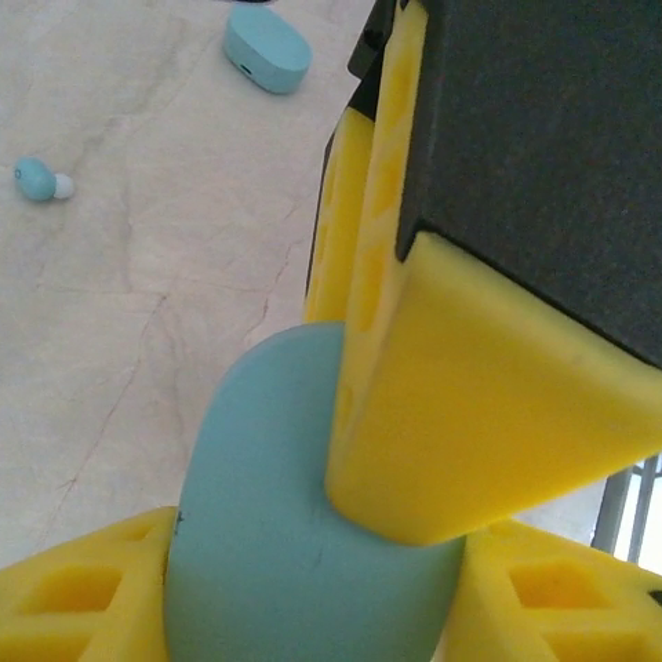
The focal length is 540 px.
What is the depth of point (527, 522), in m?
0.306
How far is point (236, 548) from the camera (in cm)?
7.0
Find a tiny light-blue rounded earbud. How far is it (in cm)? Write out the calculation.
Location: (39, 185)
Opposite edges: (31, 199), (49, 170)
Span in the image = √((49 - 31)² + (199 - 170)²) = 34 px
True span ≈ 1.7 cm
Depth = focal length × true span / span in the image = 540 × 1.7 / 34 = 27.0 cm
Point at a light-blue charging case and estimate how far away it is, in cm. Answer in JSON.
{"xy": [262, 44], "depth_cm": 33.6}
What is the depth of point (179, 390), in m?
0.259
